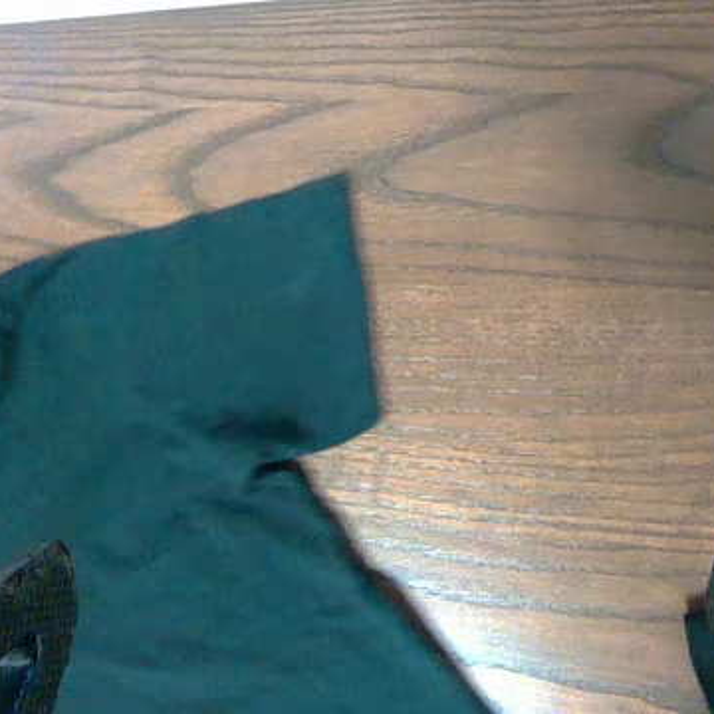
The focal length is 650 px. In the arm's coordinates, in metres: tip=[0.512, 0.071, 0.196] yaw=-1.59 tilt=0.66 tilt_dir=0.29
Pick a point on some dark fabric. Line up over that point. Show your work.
Dark fabric: at (100, 415)
Spot straight below the gripper: (489, 517)
Gap right in the picture ≈ -0.205 m
Gap up in the picture ≈ 0.048 m
Picture right, in the arm's axes = (cos(yaw), sin(yaw)) = (cos(-1.59), sin(-1.59)) = (-0.019, -1.000)
Picture up, in the arm's axes = (-sin(yaw), cos(yaw)) = (1.000, -0.019)
Move = gap right × picture right + gap up × picture up = -0.205 × (-0.019, -1.000) + 0.048 × (1.000, -0.019) = (0.052, 0.204) m
New position = tip + move = (0.512, 0.071) + (0.052, 0.204) = (0.564, 0.275) m
Distance to move = √(0.052² + 0.204²) = 0.211 m
Lined up to begin with (within 0.02 m)? 0.211 ≥ 0.02, so no
